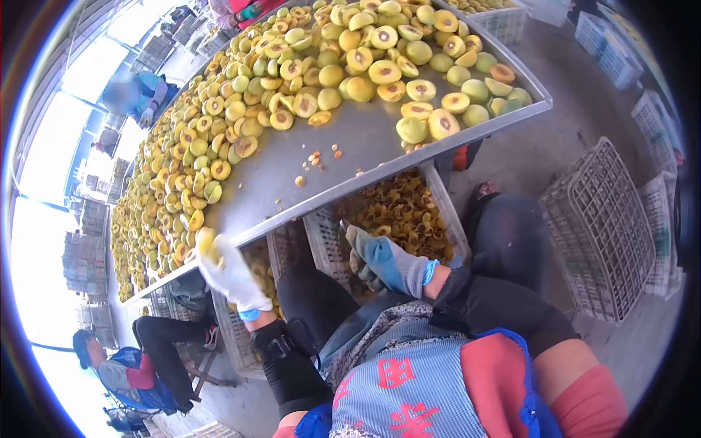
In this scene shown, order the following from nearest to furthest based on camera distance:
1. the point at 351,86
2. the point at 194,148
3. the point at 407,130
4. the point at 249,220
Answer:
the point at 407,130
the point at 351,86
the point at 249,220
the point at 194,148

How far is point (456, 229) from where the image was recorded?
0.470 m

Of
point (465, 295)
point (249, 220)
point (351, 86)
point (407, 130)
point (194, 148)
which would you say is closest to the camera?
point (465, 295)

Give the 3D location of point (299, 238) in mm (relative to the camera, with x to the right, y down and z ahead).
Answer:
(-184, 84, 803)

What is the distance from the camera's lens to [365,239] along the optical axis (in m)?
0.327

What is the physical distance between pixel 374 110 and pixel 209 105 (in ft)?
1.650

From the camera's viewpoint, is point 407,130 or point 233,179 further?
point 233,179

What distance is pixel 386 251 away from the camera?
0.311 metres

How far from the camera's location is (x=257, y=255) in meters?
0.757

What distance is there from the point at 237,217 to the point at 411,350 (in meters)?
0.490

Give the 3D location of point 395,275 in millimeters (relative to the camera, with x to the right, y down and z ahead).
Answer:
(64, 83, 301)

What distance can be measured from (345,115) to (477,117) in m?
0.289

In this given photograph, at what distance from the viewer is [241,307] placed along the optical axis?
1.021 feet

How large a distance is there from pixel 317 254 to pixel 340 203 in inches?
10.49

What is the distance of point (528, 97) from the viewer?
30.3 centimetres

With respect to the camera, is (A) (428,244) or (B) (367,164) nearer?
(B) (367,164)

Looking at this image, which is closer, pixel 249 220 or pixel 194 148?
pixel 249 220

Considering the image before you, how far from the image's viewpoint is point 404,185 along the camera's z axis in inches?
26.77

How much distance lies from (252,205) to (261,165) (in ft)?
0.355

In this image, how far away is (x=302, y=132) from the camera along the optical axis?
1.687 feet

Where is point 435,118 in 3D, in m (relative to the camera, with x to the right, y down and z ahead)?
(0.150, -0.170, 0.348)

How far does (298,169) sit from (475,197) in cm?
59.7

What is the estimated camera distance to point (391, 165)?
0.353m
